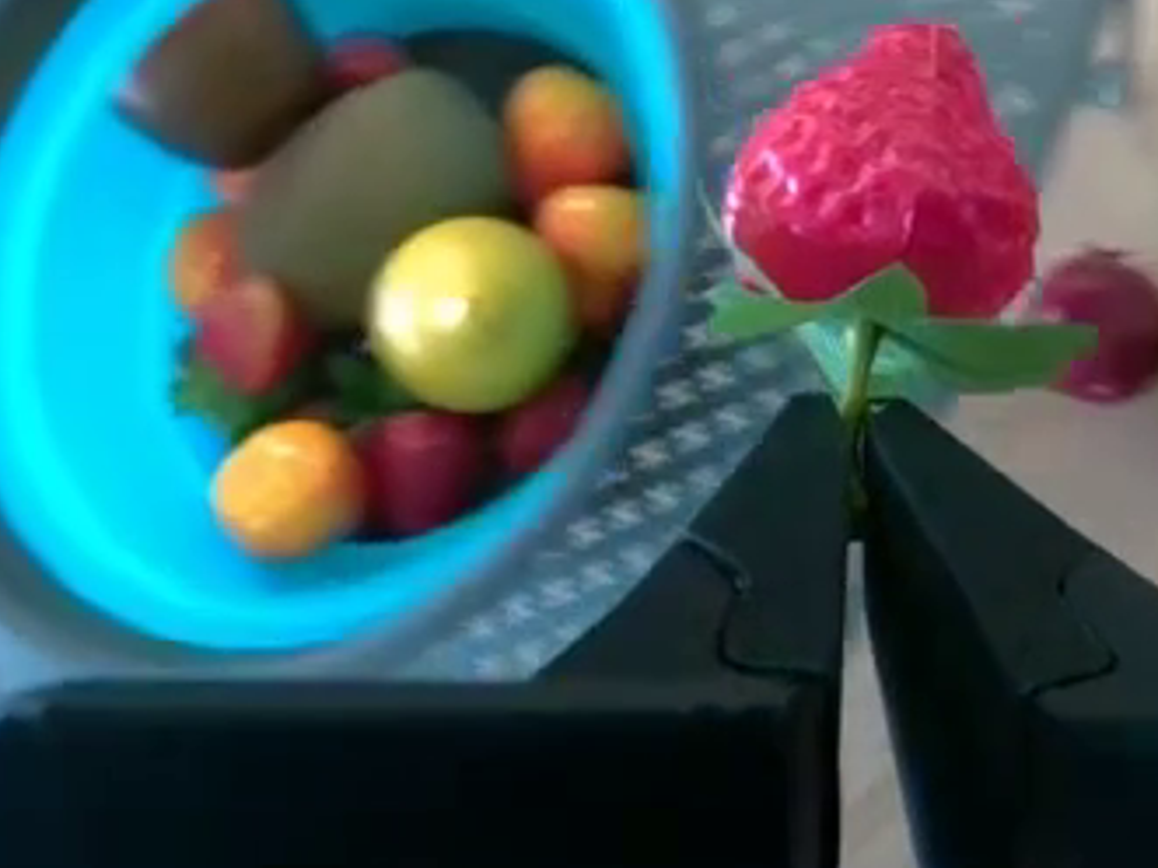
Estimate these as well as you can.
If the orange-yellow fruit located at x=288, y=477 and the small orange fruit located at x=561, y=120 were both pushed leftward across the camera's view, which of the orange-yellow fruit located at x=288, y=477 or the small orange fruit located at x=561, y=120 would be in the lead?
The orange-yellow fruit
Scanning the photo from its right edge to its left, does the centre come after or before the red strawberry located at x=879, y=180?
After
A tight bounding box around the orange-yellow fruit located at x=288, y=477 must grow to also include the red strawberry located at x=879, y=180. Which side edge has to be pushed outward, the left or right one?
Right
